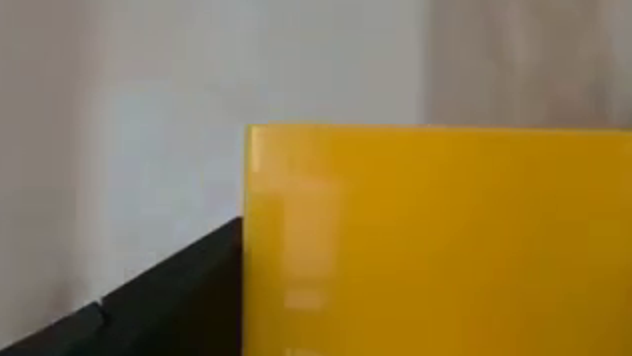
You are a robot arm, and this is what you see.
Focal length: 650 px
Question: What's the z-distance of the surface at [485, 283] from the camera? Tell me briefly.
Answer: Looks like 8.9 cm.

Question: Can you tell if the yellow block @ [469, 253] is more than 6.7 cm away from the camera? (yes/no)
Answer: yes

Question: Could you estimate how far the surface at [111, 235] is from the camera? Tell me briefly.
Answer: Roughly 17.4 cm.

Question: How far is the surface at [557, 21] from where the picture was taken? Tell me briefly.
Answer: Close to 15.7 cm.

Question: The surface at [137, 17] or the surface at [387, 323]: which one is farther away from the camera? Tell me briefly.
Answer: The surface at [137, 17], I'd say.

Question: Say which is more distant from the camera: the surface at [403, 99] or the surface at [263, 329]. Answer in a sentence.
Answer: The more distant is the surface at [403, 99].

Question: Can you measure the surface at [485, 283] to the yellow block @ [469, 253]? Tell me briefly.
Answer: Roughly 0.5 cm.

